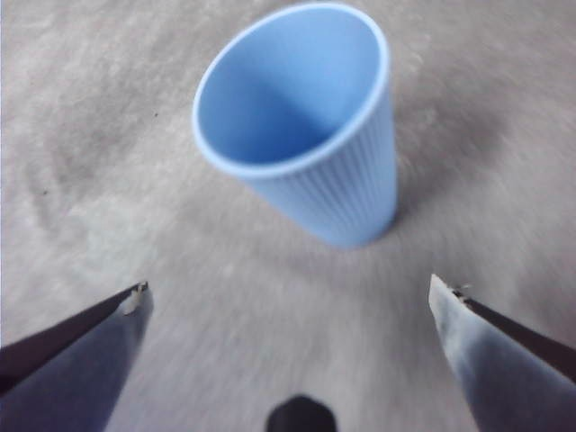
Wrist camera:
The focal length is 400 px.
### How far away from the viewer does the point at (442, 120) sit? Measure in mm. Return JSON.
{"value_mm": 248}

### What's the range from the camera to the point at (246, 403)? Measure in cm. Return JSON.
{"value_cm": 21.5}

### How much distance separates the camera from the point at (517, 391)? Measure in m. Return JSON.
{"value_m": 0.093}

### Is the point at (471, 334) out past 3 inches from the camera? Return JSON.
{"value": true}

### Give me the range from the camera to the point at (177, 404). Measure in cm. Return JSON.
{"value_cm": 22.9}

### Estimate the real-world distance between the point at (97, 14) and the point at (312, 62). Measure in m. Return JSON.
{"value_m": 0.400}

